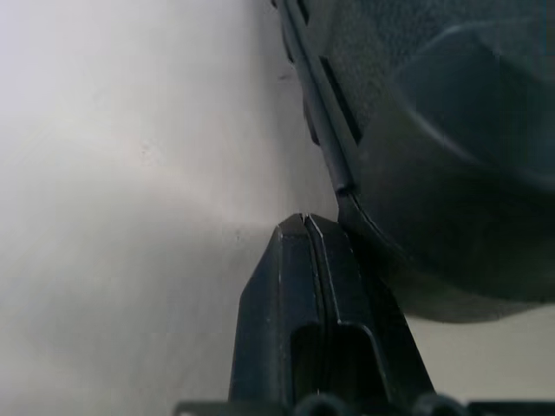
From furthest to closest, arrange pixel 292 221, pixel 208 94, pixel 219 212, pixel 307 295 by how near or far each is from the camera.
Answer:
pixel 208 94, pixel 219 212, pixel 292 221, pixel 307 295

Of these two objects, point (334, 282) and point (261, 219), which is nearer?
point (334, 282)

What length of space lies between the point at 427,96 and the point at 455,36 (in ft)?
0.045

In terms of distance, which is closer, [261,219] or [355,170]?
[355,170]

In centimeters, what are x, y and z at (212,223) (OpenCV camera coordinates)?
(-2.0, 0.4, 10.3)

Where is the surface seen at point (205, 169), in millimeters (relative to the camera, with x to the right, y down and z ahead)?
(-24, -13, 112)

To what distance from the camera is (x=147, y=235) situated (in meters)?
0.099

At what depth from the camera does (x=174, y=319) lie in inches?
3.47

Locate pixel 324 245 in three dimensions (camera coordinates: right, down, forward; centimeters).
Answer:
(1.0, 0.7, 7.1)

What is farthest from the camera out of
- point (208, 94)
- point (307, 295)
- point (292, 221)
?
point (208, 94)

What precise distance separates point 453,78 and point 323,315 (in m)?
0.050

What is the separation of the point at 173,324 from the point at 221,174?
0.159 ft

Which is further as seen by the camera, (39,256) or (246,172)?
(246,172)

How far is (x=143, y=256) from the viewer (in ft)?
0.314

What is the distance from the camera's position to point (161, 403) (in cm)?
8.0

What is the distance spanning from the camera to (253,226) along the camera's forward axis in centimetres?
10.5

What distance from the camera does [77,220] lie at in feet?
0.325

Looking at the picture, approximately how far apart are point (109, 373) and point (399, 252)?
72 millimetres

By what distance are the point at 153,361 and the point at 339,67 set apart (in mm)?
86

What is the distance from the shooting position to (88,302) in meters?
0.088

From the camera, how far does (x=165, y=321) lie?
88 millimetres

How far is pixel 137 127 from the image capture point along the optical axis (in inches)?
4.62
